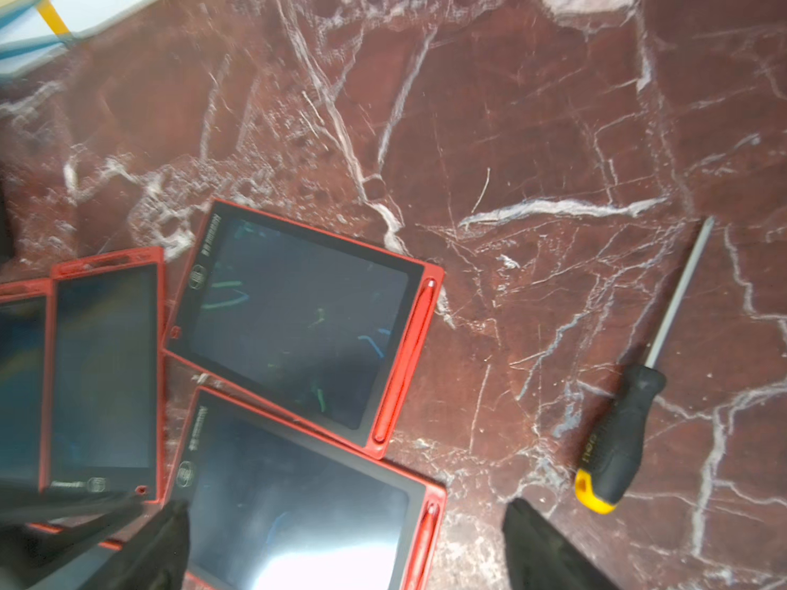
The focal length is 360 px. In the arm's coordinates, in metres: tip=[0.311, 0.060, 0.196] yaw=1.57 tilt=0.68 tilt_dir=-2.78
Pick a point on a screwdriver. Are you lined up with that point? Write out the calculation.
Screwdriver: pixel (625, 434)
Going straight down, the gripper lands at: (413, 428)
Error right in the image ≈ 0.127 m
Error up in the image ≈ 0.004 m
Image right, in the arm's axes = (cos(yaw), sin(yaw)) = (cos(1.57), sin(1.57)) = (0.001, 1.000)
Image up, in the arm's axes = (-sin(yaw), cos(yaw)) = (-1.000, 0.001)
Move = error right × image right + error up × image up = 0.127 × (0.001, 1.000) + 0.004 × (-1.000, 0.001) = (-0.004, 0.127) m
Target = tip + move = (0.311, 0.060) + (-0.004, 0.127) = (0.307, 0.187) m
Length of the move = √((-0.004)² + 0.127²) = 0.127 m
Lined up (within 0.02 m)? 0.127 ≥ 0.02, so no
